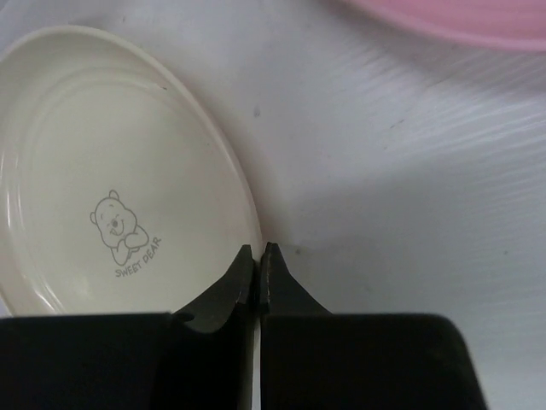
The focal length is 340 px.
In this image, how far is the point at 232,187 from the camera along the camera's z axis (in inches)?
5.76

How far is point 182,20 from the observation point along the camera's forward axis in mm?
146

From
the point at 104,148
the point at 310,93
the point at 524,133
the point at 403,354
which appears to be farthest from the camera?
the point at 104,148

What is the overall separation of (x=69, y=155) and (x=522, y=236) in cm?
20.9

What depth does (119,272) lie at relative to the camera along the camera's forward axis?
182mm

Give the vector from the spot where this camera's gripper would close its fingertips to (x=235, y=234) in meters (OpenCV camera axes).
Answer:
(-0.012, -0.007, 0.001)

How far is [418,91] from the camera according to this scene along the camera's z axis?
0.118 m

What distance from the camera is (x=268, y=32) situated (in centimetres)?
13.3

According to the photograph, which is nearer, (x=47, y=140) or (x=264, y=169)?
(x=264, y=169)

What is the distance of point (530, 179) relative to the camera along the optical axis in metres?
0.111

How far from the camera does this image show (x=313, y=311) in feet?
0.250

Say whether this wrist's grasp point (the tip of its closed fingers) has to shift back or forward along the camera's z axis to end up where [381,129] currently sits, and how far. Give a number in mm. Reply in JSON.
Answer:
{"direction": "back", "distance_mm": 24}

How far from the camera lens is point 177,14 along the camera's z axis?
0.146 m

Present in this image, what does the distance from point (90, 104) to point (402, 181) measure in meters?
0.151

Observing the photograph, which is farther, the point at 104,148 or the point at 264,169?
the point at 104,148

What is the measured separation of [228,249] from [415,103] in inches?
3.81

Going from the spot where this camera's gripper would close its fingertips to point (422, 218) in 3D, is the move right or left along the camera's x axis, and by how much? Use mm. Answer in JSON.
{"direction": "right", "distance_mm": 61}

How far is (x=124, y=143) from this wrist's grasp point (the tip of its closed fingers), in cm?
8.6

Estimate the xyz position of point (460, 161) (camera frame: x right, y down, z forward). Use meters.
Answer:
(0.065, -0.016, 0.118)

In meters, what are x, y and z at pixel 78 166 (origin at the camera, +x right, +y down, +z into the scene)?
(-0.104, -0.022, 0.178)

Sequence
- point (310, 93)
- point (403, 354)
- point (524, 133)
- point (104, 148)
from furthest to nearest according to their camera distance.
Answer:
1. point (104, 148)
2. point (310, 93)
3. point (524, 133)
4. point (403, 354)

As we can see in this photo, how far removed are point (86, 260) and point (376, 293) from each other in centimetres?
15.8

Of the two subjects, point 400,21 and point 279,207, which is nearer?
point 400,21

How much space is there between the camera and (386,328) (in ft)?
0.106

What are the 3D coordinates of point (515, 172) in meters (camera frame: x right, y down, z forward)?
(0.081, -0.012, 0.112)

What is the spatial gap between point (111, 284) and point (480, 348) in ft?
0.591

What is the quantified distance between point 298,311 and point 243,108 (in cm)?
9.7
